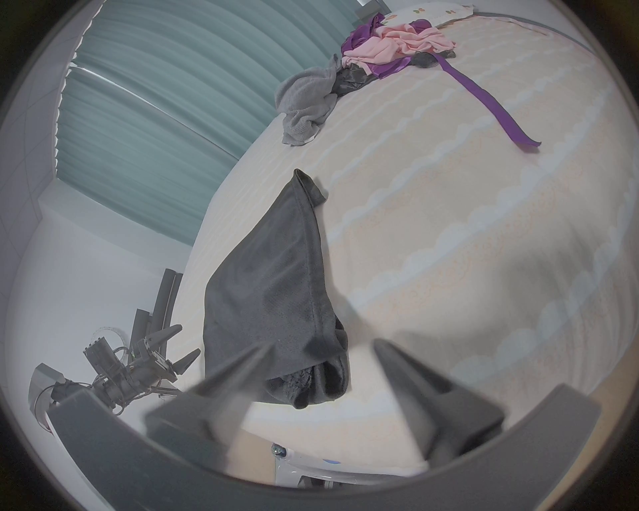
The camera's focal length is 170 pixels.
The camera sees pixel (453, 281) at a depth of 9.0 cm.
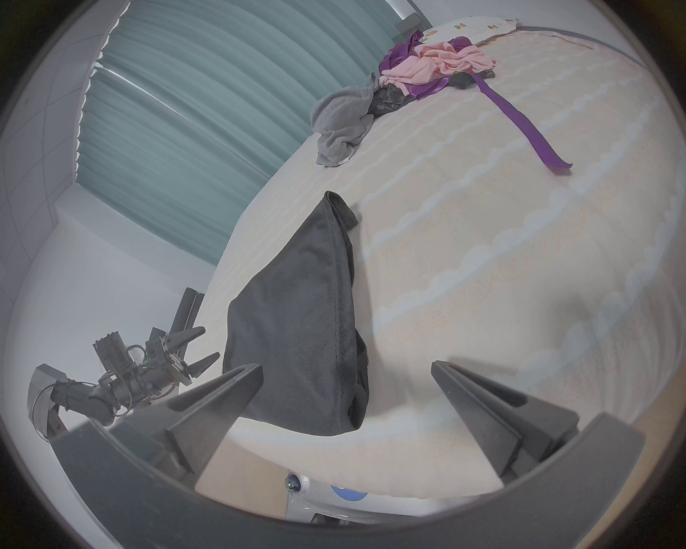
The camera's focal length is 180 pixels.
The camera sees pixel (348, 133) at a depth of 33.3 cm.
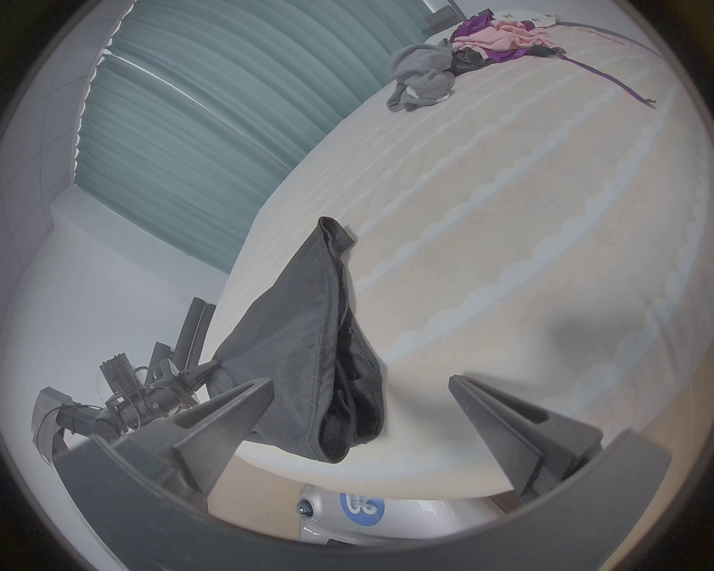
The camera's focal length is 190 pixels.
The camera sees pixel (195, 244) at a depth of 183.4 cm.
